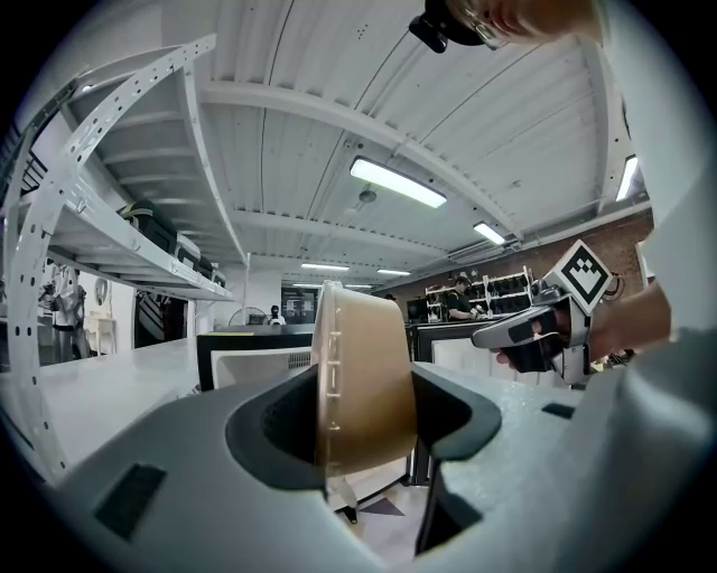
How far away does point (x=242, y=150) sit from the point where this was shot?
Seen from the camera, point (x=242, y=150) lies at a depth of 1.26m.
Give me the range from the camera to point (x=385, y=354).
The distance between the lens and point (x=385, y=354) is 0.10m.
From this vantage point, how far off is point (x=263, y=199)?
From where the picture was taken, point (x=263, y=199) is about 2.12m away.
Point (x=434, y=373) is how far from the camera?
The range from the camera to point (x=434, y=373) is 0.09m.
